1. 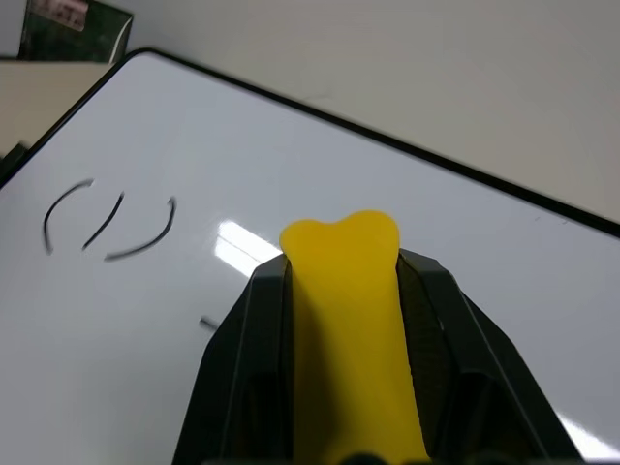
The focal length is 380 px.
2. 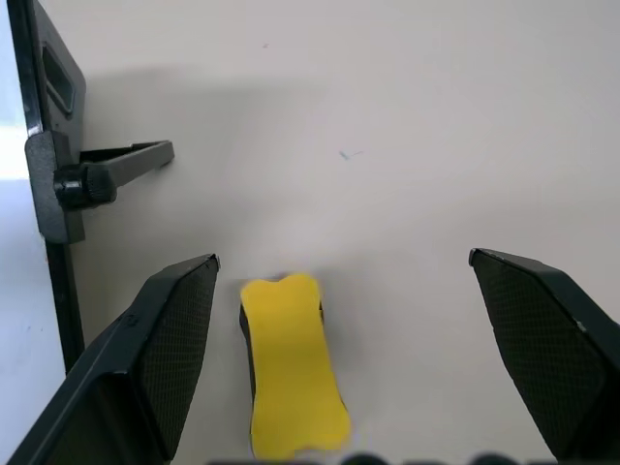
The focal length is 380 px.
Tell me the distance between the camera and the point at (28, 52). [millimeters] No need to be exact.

111

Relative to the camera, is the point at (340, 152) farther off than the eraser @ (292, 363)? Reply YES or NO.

YES.

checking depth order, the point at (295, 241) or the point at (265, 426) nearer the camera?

point at (265, 426)

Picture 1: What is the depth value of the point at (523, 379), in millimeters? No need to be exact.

62

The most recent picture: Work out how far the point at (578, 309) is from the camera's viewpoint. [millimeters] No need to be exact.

67

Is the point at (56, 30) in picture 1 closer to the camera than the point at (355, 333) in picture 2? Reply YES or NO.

NO.

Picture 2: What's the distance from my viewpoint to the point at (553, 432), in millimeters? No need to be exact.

70

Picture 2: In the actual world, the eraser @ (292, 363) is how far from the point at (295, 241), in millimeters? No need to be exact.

59

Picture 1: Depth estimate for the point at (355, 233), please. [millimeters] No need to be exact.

99

